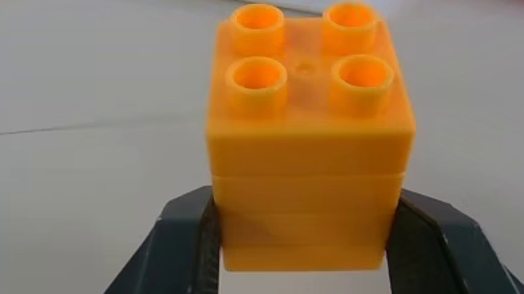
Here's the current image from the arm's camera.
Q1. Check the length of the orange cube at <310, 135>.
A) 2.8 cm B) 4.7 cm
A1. B) 4.7 cm

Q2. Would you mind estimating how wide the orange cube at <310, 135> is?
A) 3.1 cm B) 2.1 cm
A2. A) 3.1 cm

